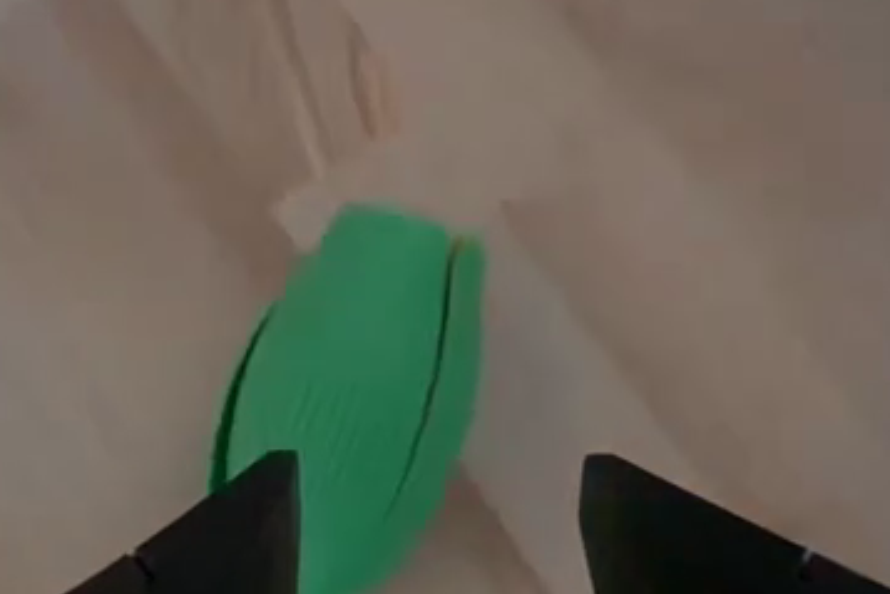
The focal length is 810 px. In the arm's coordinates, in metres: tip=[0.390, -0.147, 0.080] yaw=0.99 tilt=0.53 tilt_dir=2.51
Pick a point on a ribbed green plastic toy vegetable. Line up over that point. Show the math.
Ribbed green plastic toy vegetable: at (354, 401)
Spot straight below the gripper: (416, 502)
Error right in the image ≈ -0.011 m
Error up in the image ≈ 0.019 m
Image right, in the arm's axes = (cos(yaw), sin(yaw)) = (cos(0.99), sin(0.99)) = (0.549, 0.836)
Image up, in the arm's axes = (-sin(yaw), cos(yaw)) = (-0.836, 0.549)
Move = error right × image right + error up × image up = -0.011 × (0.549, 0.836) + 0.019 × (-0.836, 0.549) = (-0.022, 0.001) m
New position = tip + move = (0.390, -0.147) + (-0.022, 0.001) = (0.368, -0.146) m
Length of the move = √((-0.022)² + 0.001²) = 0.022 m
Lined up before the move (within 0.02 m)? 0.022 ≥ 0.02, so no
